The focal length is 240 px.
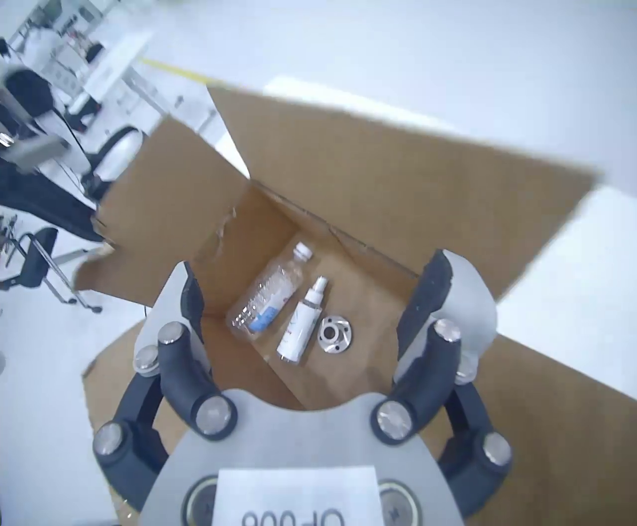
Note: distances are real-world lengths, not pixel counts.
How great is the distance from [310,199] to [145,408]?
0.21 metres

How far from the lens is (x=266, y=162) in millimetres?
258

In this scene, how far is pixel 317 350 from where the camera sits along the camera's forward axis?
376 millimetres

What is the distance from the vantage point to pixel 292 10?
6.344 feet

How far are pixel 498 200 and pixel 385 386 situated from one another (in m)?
0.29

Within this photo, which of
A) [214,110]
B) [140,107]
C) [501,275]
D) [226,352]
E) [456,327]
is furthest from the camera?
[140,107]

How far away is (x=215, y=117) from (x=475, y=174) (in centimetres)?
227.0

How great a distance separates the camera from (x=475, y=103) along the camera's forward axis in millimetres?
1007

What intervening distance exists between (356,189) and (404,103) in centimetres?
131.6

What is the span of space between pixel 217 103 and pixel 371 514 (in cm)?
30.7

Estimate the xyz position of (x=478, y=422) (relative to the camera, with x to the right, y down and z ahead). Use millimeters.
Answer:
(56, 53, 71)

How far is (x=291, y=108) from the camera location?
0.537 feet

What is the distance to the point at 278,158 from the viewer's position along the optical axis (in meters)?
0.23

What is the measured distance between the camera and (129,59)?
4.729 ft

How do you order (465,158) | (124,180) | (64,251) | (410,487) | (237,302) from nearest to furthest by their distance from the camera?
(410,487) < (465,158) < (124,180) < (237,302) < (64,251)

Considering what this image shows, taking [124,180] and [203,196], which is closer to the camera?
[124,180]

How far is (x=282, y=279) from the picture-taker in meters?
0.39

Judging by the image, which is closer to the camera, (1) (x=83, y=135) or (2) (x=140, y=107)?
(2) (x=140, y=107)

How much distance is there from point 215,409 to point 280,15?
116.36 inches

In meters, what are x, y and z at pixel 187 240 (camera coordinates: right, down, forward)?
(-0.157, -0.022, 0.317)

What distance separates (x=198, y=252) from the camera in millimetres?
334

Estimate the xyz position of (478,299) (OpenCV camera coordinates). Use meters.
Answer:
(0.062, 0.015, 0.082)

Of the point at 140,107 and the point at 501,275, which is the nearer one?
the point at 501,275
